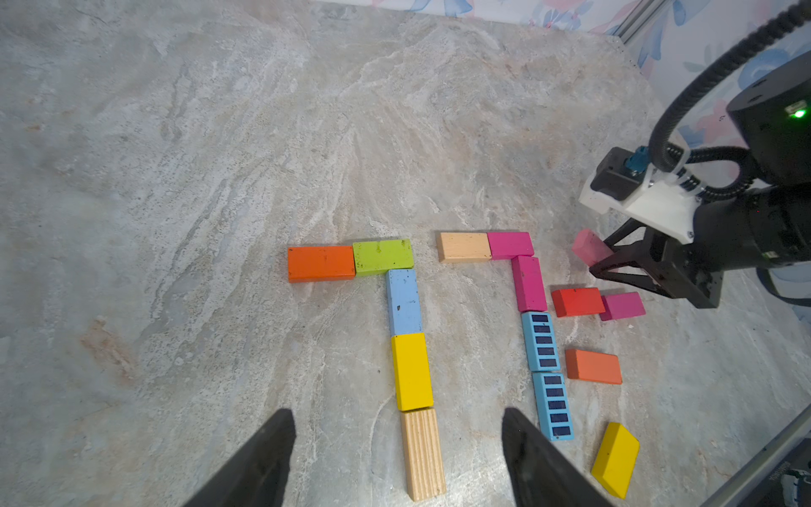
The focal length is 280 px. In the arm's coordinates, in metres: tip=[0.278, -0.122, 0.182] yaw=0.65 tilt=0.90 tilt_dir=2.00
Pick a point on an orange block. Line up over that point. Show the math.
Orange block: pixel (314, 263)
Where the gripper would land: (347, 398)
Gap right in the picture ≈ -0.040 m
Gap up in the picture ≈ 0.109 m
Picture right, in the arm's axes = (cos(yaw), sin(yaw)) = (cos(0.65), sin(0.65)) = (0.796, 0.605)
Picture up, in the arm's axes = (-sin(yaw), cos(yaw)) = (-0.605, 0.796)
Move = gap right · picture right + gap up · picture up = -0.040 · (0.796, 0.605) + 0.109 · (-0.605, 0.796) = (-0.098, 0.063) m
Target = tip + move = (0.278, -0.122) + (-0.098, 0.063) = (0.180, -0.059) m
Length of the move = √((-0.098)² + 0.063²) = 0.117 m
Lined up before the move (within 0.02 m)? 0.117 ≥ 0.02, so no
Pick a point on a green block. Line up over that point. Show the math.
Green block: pixel (378, 256)
Where the gripper would land: (347, 398)
Gap right in the picture ≈ 0.021 m
Gap up in the picture ≈ 0.121 m
Picture right, in the arm's axes = (cos(yaw), sin(yaw)) = (cos(0.65), sin(0.65)) = (0.796, 0.605)
Picture up, in the arm's axes = (-sin(yaw), cos(yaw)) = (-0.605, 0.796)
Move = gap right · picture right + gap up · picture up = 0.021 · (0.796, 0.605) + 0.121 · (-0.605, 0.796) = (-0.056, 0.109) m
Target = tip + move = (0.278, -0.122) + (-0.056, 0.109) = (0.222, -0.013) m
Length of the move = √((-0.056)² + 0.109²) = 0.123 m
Lined up before the move (within 0.02 m)? 0.123 ≥ 0.02, so no
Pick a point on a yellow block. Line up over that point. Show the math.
Yellow block: pixel (612, 469)
Where the gripper would land: (347, 398)
Gap right in the picture ≈ 0.263 m
Gap up in the picture ≈ -0.064 m
Picture right, in the arm's axes = (cos(yaw), sin(yaw)) = (cos(0.65), sin(0.65)) = (0.796, 0.605)
Picture up, in the arm's axes = (-sin(yaw), cos(yaw)) = (-0.605, 0.796)
Move = gap right · picture right + gap up · picture up = 0.263 · (0.796, 0.605) + (-0.064) · (-0.605, 0.796) = (0.248, 0.108) m
Target = tip + move = (0.278, -0.122) + (0.248, 0.108) = (0.526, -0.014) m
Length of the move = √(0.248² + 0.108²) = 0.270 m
Lined up before the move (within 0.02 m)? 0.270 ≥ 0.02, so no
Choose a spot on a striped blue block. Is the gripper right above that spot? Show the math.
Striped blue block: pixel (550, 389)
Where the gripper would land: (347, 398)
Gap right in the picture ≈ 0.204 m
Gap up in the picture ≈ 0.004 m
Picture right, in the arm's axes = (cos(yaw), sin(yaw)) = (cos(0.65), sin(0.65)) = (0.796, 0.605)
Picture up, in the arm's axes = (-sin(yaw), cos(yaw)) = (-0.605, 0.796)
Move = gap right · picture right + gap up · picture up = 0.204 · (0.796, 0.605) + 0.004 · (-0.605, 0.796) = (0.160, 0.127) m
Target = tip + move = (0.278, -0.122) + (0.160, 0.127) = (0.438, 0.005) m
Length of the move = √(0.160² + 0.127²) = 0.204 m
Lined up (within 0.02 m)? 0.204 ≥ 0.02, so no
